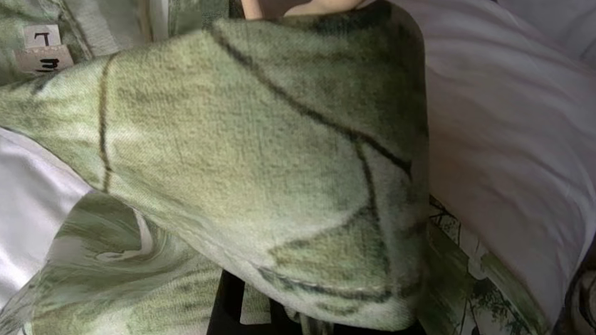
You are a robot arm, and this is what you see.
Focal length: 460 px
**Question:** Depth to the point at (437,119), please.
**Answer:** 43.1 cm

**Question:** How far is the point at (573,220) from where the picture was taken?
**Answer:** 43.7 cm

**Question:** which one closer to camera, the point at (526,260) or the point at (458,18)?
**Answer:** the point at (526,260)

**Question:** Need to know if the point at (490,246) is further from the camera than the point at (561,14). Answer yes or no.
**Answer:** no

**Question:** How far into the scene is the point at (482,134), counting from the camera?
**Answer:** 43.6 cm

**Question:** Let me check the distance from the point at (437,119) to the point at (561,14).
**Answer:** 73.0 cm

